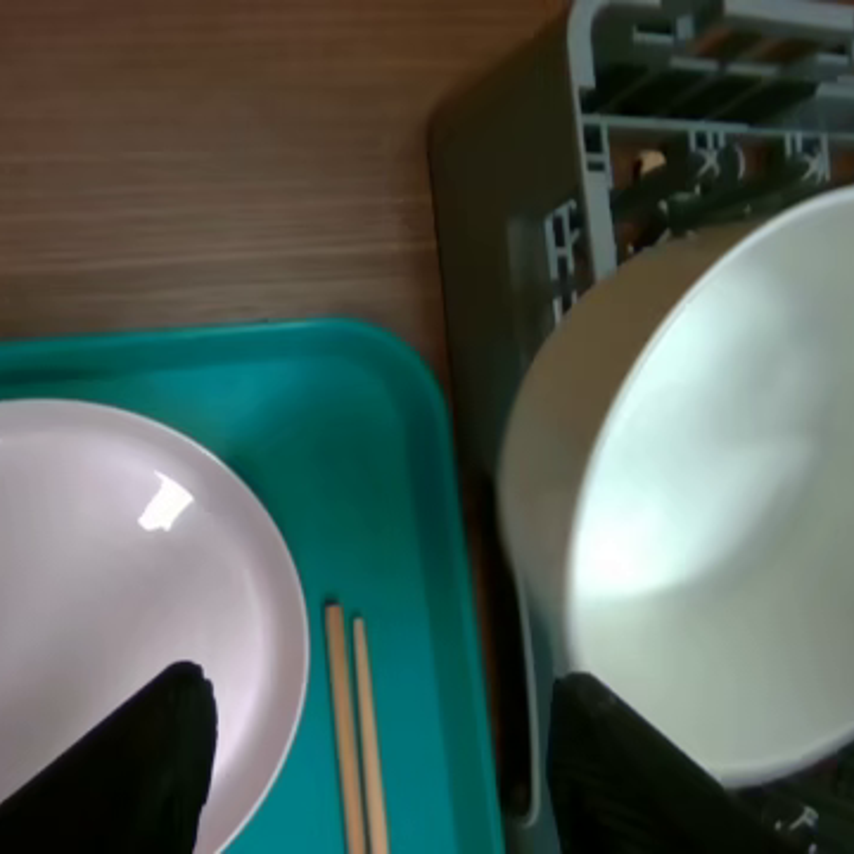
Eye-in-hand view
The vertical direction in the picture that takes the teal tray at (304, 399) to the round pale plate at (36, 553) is down.
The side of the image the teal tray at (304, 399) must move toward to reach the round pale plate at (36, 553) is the left.
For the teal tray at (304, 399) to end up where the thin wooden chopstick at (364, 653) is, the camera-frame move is 2.4 centimetres to the right, 10.5 centimetres down and 0.0 centimetres back.
